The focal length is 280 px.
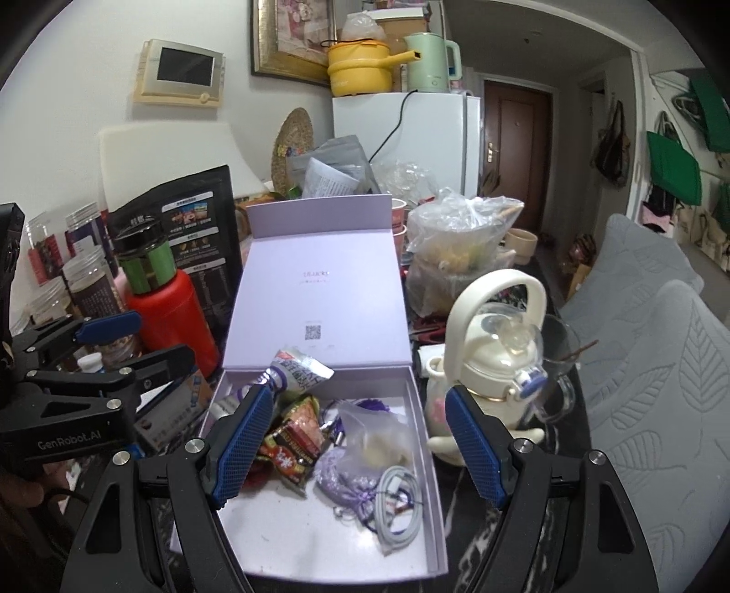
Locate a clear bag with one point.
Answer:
(374, 439)

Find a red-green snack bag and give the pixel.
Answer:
(297,439)

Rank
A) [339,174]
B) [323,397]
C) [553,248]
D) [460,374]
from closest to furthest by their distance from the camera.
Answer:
[460,374], [323,397], [339,174], [553,248]

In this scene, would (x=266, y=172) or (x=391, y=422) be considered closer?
(x=391, y=422)

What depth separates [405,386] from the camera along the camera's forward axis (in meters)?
0.317

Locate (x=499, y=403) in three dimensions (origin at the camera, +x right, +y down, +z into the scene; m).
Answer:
(0.106, 0.070, 0.185)

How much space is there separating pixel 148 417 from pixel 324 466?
21.5cm

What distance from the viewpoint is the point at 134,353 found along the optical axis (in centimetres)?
26.7

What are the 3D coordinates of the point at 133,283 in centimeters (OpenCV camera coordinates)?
(-27.3, -3.4, 25.9)

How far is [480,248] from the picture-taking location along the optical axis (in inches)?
15.40

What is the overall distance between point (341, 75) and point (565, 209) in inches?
114.42

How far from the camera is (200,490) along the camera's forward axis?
0.055 metres

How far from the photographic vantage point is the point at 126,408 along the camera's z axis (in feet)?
0.270

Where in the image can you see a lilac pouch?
[339,478]

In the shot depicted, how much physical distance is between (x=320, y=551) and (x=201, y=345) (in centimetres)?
30.2

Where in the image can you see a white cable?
(397, 506)

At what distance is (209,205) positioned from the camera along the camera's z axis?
0.346m

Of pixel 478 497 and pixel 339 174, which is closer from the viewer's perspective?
pixel 478 497

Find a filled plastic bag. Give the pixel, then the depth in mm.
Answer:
[456, 255], 401 mm

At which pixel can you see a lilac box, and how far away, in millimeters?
(436, 497), 183 millimeters

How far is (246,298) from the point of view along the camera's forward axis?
359mm

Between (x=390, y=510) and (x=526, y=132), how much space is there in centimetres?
396.1

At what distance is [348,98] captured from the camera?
0.768m
